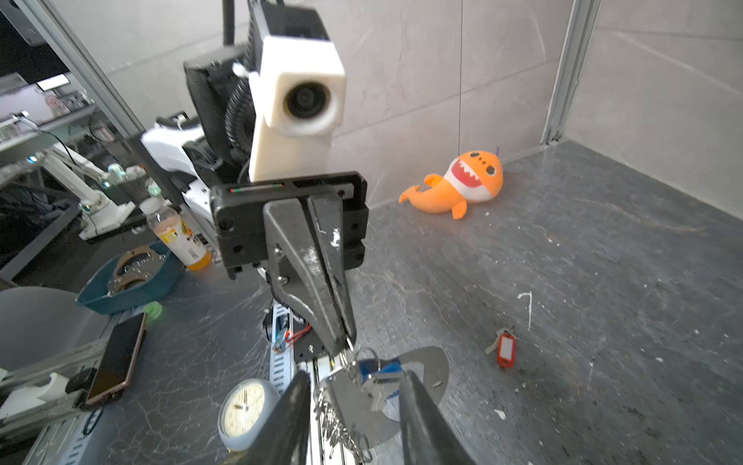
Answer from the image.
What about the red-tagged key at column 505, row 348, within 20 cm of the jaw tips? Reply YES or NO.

NO

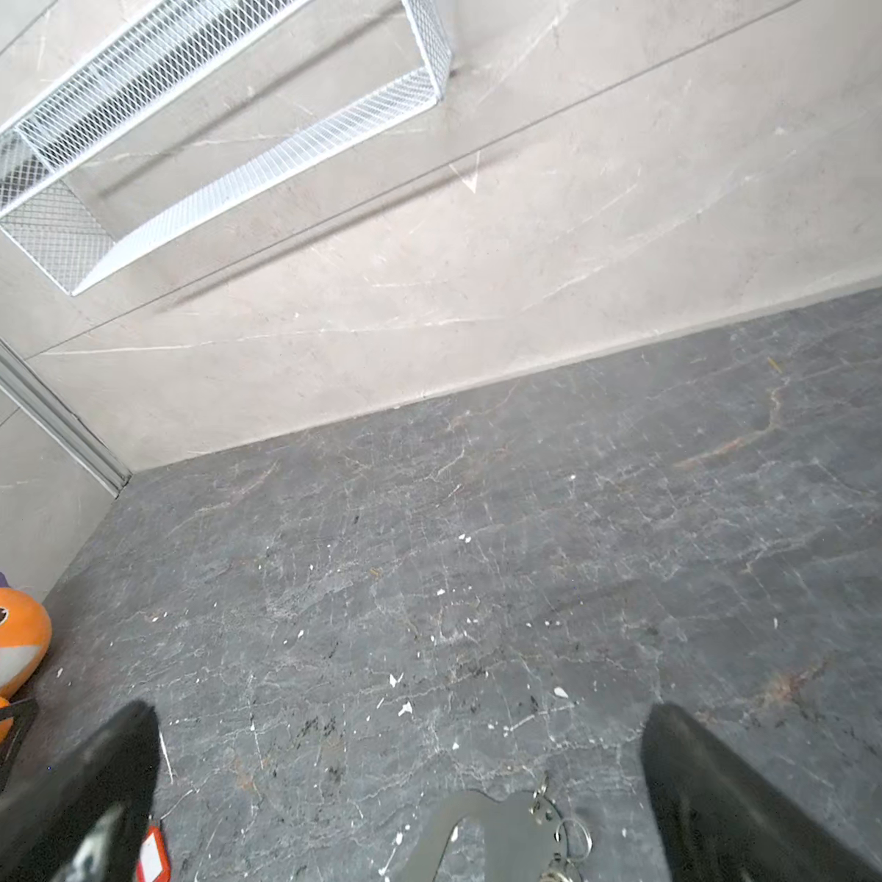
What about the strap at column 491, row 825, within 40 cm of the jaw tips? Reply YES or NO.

YES

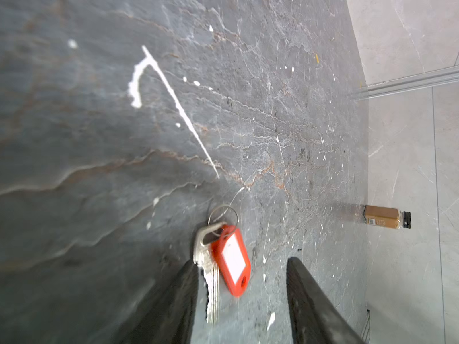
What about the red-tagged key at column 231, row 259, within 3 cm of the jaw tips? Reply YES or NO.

YES

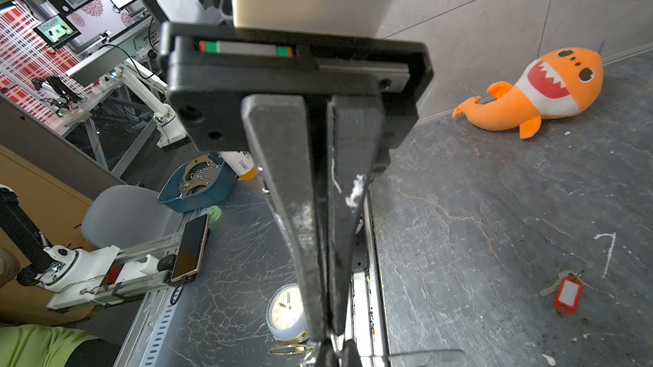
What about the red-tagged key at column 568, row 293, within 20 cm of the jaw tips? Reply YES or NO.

NO

